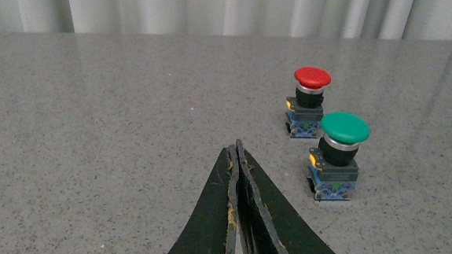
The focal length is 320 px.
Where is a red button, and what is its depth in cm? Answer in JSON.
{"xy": [311, 78], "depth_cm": 32.7}
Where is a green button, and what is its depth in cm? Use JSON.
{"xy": [344, 127], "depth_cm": 25.1}
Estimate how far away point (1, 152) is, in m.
0.34
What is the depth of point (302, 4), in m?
0.63
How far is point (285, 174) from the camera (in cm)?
30.6
